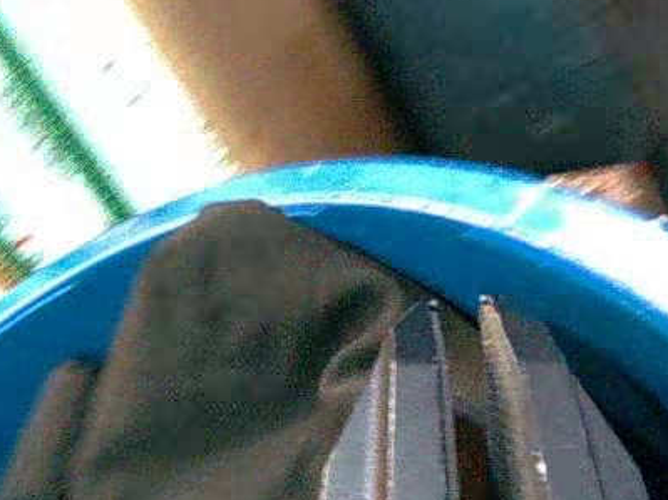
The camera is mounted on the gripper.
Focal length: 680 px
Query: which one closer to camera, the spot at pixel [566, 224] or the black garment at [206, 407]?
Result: The spot at pixel [566, 224] is nearer.
